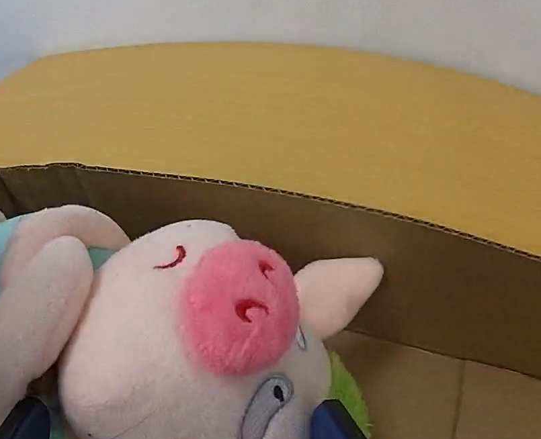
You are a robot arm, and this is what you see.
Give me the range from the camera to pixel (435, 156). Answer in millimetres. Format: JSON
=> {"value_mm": 338}
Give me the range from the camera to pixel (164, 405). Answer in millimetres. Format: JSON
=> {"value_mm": 94}
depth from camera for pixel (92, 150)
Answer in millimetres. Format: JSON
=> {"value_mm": 366}
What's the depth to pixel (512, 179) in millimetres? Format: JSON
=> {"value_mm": 315}
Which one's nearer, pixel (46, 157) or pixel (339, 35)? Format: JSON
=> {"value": "pixel (46, 157)"}
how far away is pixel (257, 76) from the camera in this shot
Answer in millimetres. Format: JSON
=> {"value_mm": 480}
